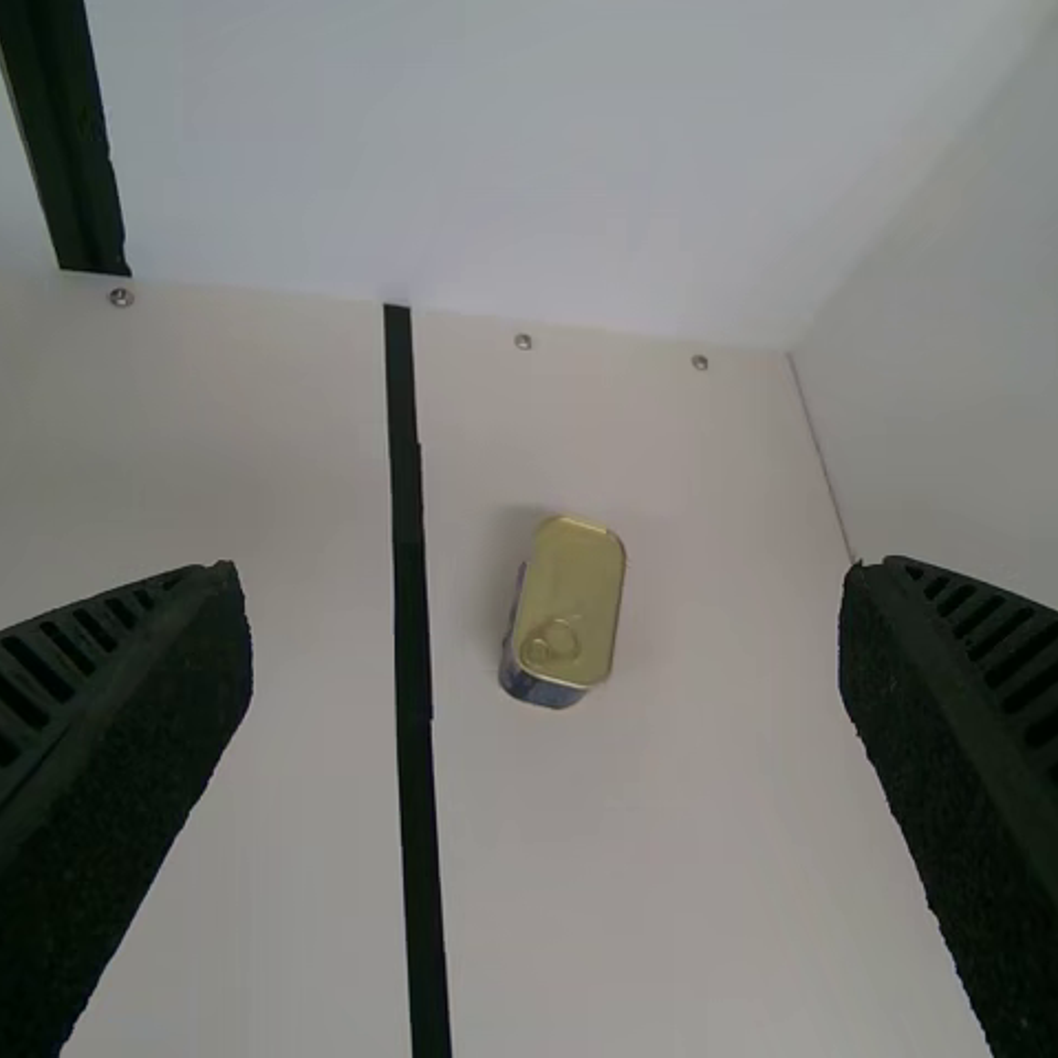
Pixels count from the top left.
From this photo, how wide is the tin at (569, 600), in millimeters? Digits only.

58

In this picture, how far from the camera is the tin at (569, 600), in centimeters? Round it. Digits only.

48

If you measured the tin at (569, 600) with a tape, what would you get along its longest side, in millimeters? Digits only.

107

